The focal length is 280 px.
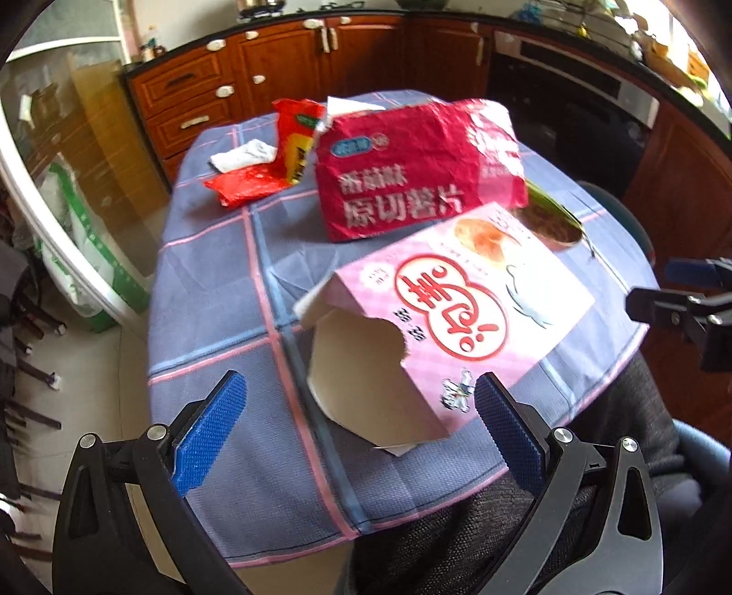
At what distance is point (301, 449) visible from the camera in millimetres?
154

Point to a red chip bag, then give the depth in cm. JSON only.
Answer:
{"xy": [417, 170], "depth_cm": 20.9}

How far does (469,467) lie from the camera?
0.140m

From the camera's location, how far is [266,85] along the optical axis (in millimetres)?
888

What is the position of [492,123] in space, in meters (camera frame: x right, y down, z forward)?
(0.121, -0.157, 0.198)

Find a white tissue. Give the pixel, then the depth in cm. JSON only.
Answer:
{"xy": [243, 156], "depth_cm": 37.8}

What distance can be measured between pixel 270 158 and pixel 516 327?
1.234 feet

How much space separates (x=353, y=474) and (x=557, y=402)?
14.8cm

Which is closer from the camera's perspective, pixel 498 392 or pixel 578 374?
pixel 498 392

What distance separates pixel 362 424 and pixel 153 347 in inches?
7.50

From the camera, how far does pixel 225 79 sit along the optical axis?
0.788m

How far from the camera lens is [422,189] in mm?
216

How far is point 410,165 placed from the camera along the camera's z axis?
0.208 m

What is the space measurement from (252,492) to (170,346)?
0.139 meters

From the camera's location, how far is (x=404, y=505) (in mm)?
128

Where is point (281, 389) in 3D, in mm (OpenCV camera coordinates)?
(-53, 62, 179)

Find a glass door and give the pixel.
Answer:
(60, 174)

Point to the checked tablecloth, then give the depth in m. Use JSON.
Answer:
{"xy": [220, 256], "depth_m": 0.255}

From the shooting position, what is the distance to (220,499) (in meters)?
0.131

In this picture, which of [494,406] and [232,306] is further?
[232,306]

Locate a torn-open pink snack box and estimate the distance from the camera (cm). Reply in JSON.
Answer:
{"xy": [462, 316], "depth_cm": 14.8}
